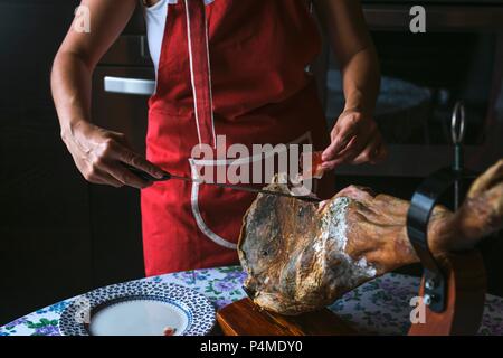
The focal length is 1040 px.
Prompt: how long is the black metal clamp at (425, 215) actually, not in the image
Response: 25.4 cm

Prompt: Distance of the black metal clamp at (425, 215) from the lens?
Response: 129.7 cm

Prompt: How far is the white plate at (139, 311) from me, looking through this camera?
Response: 162.1 cm

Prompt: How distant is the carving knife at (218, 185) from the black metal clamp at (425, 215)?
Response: 37.1 cm

